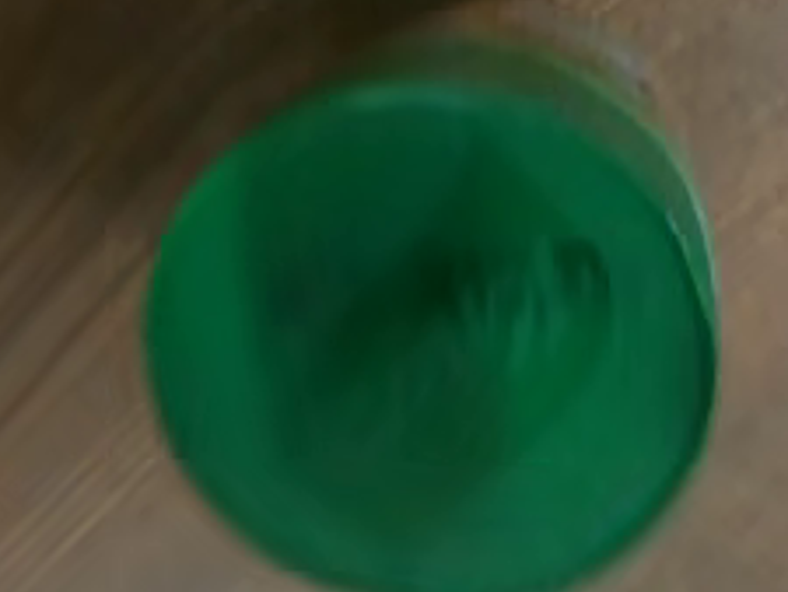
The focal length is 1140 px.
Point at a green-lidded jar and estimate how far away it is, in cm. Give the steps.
Position in the image: (432, 285)
Edge pixels: (303, 95), (598, 568)
Size in pixels = sqrt((598 - 303)^2 + (568 - 95)^2) = 557 px
Physical size ≈ 6.4 cm
Distance from the camera = focal length * physical size / size in pixels = 1140 * 6.4 / 557 = 13.1 cm
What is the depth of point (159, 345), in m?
0.128
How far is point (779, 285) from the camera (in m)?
0.210
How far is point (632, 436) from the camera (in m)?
0.127
